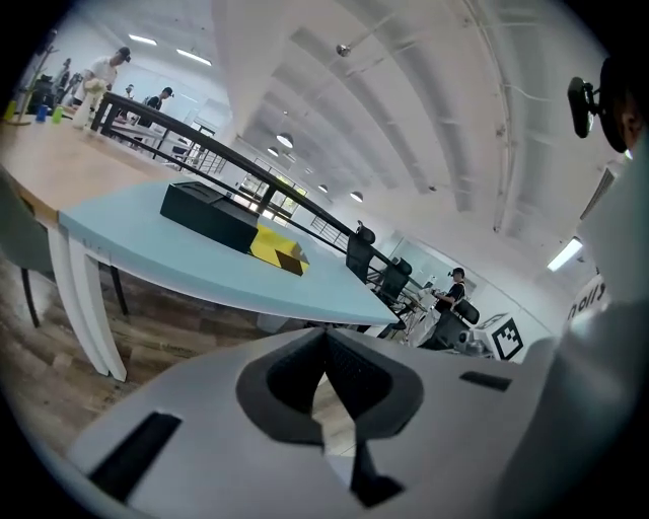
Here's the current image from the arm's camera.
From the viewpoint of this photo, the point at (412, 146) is 295 cm away.
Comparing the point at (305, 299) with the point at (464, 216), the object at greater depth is the point at (464, 216).
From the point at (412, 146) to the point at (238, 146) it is 581 cm.
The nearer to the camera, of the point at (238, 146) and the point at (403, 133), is the point at (403, 133).
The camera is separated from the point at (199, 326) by 75 cm.
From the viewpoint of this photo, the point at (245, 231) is 37 cm away.
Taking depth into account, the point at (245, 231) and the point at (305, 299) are 24 cm apart.
